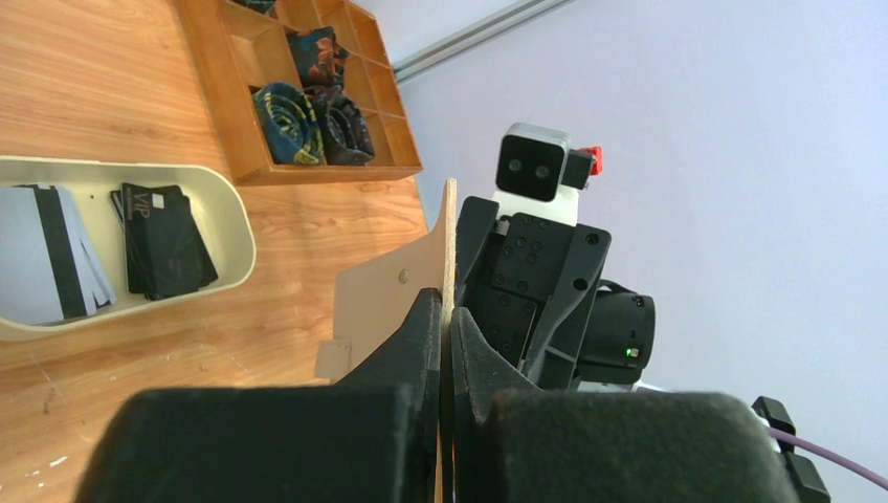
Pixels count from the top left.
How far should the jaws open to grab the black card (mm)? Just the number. 54
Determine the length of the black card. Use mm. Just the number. 84
